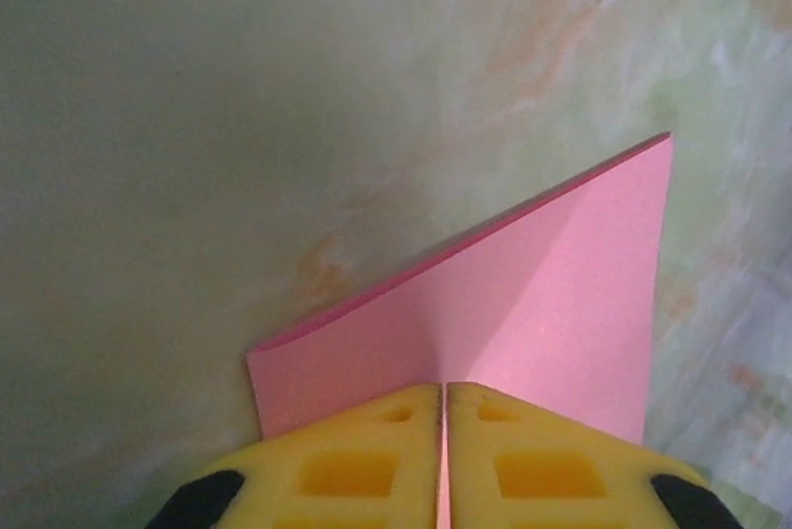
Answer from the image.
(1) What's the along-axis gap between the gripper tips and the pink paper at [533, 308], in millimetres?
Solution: Roughly 15 millimetres.
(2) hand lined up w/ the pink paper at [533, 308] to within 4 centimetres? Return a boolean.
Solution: True
